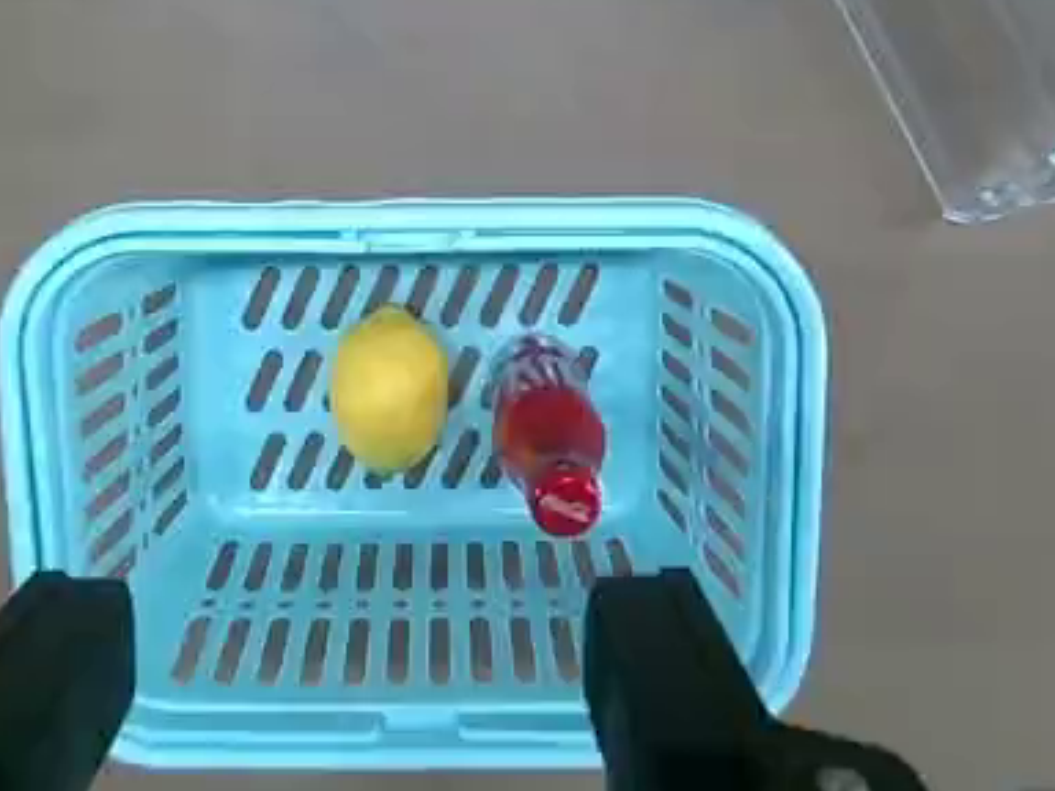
Which edge of the image, right or left, should be trimmed inward to remove the red drink bottle near (x=550, y=427) while keeping the small yellow fruit near (x=391, y=385)? Format: JSON
Answer:
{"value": "right"}
If the arm is centered on the red drink bottle near (x=550, y=427) and needs to be centered on the small yellow fruit near (x=391, y=385), does it move right or left in the camera view? Format: JSON
Answer:
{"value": "left"}
